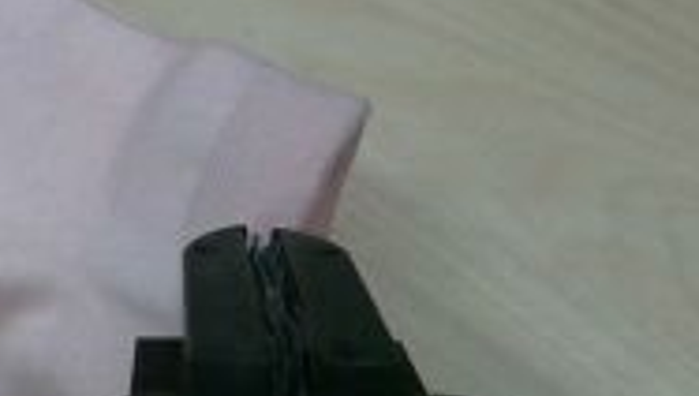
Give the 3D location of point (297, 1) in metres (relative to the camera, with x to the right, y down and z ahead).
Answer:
(-0.014, -0.048, 0.205)

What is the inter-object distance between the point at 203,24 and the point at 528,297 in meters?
0.10

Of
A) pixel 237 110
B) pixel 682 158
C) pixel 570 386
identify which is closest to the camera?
pixel 237 110

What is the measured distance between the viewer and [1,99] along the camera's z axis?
0.420 feet

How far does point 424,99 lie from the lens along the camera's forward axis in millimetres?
198

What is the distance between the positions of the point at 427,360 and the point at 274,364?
4.04 inches

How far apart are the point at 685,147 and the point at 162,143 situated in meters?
0.13

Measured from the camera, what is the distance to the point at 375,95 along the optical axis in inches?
7.76

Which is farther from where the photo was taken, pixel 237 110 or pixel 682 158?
pixel 682 158

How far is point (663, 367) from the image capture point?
180 mm

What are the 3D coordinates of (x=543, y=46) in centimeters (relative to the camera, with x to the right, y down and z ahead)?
(4.4, -3.5, 20.6)

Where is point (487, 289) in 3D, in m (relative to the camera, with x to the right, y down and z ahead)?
(0.028, 0.020, 0.182)

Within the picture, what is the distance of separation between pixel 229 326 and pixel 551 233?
12.2 cm

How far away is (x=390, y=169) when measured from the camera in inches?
7.49

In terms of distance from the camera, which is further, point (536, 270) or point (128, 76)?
point (536, 270)

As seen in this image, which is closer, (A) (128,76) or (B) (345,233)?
(A) (128,76)

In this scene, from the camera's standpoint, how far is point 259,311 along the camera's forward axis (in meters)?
0.08

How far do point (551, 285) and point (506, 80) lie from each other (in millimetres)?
50

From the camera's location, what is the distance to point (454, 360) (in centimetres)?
17.5

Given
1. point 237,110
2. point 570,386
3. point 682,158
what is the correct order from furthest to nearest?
point 682,158
point 570,386
point 237,110

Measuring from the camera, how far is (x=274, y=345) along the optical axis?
79 millimetres

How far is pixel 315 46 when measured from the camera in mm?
201
